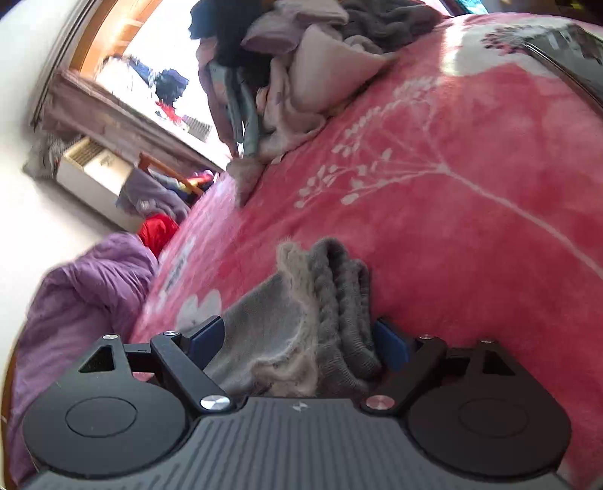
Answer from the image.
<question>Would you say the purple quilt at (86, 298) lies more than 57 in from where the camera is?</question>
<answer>no</answer>
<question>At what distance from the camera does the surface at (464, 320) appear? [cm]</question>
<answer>10.2</answer>
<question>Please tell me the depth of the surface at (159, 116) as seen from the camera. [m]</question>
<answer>2.060</answer>
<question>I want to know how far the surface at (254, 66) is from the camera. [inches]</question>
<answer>14.8</answer>
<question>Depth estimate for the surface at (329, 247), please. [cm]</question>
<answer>14.9</answer>
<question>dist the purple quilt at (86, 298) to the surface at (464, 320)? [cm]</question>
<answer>109.4</answer>
